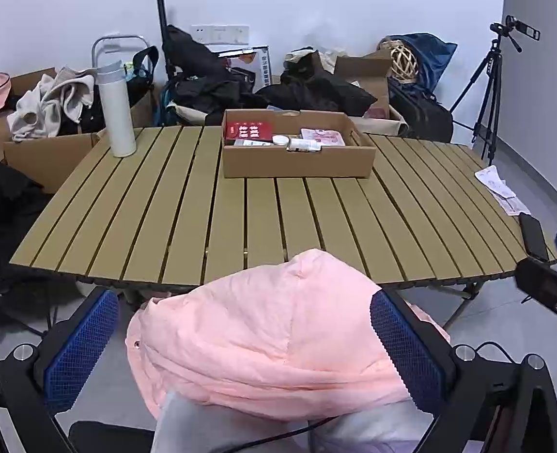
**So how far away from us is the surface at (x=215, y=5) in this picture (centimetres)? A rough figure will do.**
I'd estimate 95 centimetres.

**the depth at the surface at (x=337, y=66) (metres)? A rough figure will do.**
Close to 0.85 metres.

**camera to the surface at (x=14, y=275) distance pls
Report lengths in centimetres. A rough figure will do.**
Depth: 55 centimetres.

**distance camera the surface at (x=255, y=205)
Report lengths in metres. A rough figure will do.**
Roughly 0.52 metres.

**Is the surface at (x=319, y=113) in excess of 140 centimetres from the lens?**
no

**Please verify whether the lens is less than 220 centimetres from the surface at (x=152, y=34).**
yes

